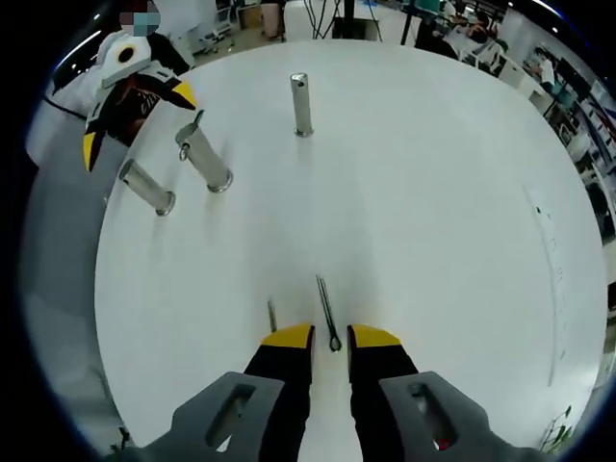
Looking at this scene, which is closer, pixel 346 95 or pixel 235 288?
pixel 235 288

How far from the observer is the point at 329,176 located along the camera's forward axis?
16.2cm

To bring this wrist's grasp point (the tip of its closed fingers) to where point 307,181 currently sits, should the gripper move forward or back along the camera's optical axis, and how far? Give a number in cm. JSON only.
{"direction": "forward", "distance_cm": 3.5}

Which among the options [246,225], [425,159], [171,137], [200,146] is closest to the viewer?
[200,146]

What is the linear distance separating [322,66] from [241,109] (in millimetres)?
155

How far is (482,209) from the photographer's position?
152mm

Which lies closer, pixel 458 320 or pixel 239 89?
pixel 458 320

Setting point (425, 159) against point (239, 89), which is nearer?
point (425, 159)

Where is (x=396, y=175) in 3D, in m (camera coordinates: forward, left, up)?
(0.163, -0.065, 0.052)

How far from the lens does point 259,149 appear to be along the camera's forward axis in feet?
0.575

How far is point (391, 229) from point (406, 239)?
0.54 inches

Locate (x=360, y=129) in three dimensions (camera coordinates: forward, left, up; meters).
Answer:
(0.183, -0.040, 0.107)

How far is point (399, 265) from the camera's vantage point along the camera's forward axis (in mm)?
137

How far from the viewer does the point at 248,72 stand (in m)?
0.246

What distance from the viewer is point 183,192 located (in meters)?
0.162

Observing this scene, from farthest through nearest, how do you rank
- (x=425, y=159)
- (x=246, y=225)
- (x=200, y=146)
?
(x=425, y=159) → (x=246, y=225) → (x=200, y=146)

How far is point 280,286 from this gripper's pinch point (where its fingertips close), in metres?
0.042

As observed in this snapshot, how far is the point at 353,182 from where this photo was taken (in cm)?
16.0

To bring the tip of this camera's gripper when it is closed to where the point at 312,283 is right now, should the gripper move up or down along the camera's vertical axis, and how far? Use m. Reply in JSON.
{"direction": "up", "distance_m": 0.031}

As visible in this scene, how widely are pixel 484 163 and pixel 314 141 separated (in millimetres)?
199

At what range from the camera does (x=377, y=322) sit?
0.406 feet

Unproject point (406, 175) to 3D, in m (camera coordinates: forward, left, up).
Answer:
(0.163, -0.075, 0.053)

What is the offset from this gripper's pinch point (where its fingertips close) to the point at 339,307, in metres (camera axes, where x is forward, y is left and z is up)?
(0.002, -0.008, 0.016)

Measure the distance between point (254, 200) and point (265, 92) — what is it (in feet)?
0.563

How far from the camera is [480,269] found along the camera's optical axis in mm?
132

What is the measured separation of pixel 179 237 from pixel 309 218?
0.114 m

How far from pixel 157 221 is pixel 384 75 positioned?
0.357m
